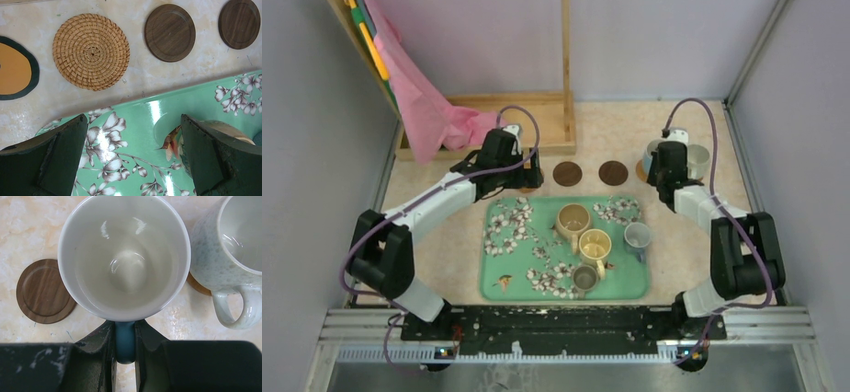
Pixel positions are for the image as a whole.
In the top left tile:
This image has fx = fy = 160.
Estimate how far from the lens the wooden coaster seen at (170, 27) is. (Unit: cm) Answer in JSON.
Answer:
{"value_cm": 25.3}
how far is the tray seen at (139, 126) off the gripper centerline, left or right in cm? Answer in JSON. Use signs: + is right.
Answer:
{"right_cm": 0.9}
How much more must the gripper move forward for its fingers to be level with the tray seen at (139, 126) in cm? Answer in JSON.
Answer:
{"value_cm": 5.1}
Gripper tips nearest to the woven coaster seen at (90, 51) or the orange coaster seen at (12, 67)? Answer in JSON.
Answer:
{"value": "woven coaster"}
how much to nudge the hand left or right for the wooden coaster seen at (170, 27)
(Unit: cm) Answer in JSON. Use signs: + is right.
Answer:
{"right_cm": 5.6}
